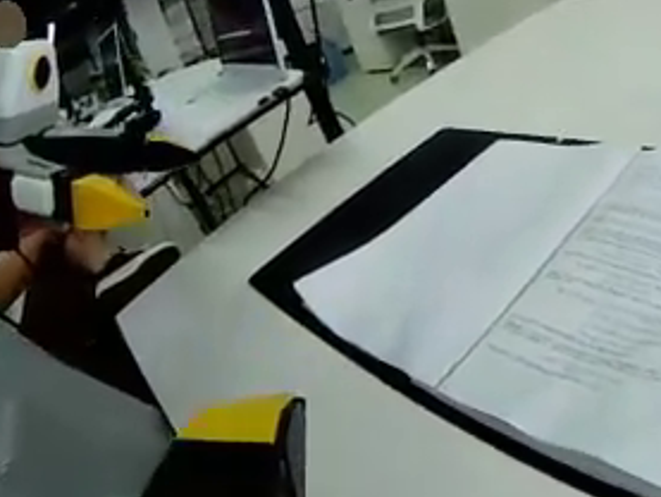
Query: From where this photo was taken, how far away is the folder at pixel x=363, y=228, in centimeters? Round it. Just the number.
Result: 52
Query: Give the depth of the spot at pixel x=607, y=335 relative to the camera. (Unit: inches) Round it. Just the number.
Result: 10
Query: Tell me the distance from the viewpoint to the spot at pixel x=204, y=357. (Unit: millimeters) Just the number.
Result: 471
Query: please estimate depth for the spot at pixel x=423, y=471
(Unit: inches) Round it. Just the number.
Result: 11
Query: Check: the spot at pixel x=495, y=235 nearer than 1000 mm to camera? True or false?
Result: true
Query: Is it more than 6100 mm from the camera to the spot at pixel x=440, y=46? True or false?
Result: false
